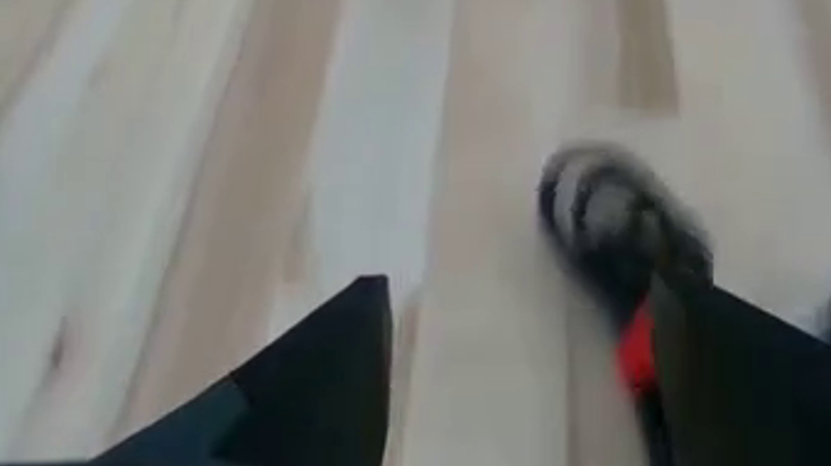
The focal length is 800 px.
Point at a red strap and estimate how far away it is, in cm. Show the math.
Pixel: (631, 356)
Opposite edges: (634, 318), (638, 394)
Apparent size = √((638 - 634)² + (394 - 318)²) = 76 px
True size ≈ 2.1 cm
Distance from the camera = focal length × true size / apparent size = 800 × 2.1 / 76 = 22.1 cm
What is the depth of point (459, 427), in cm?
21.6
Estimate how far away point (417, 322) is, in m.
0.235
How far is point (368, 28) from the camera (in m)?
0.314
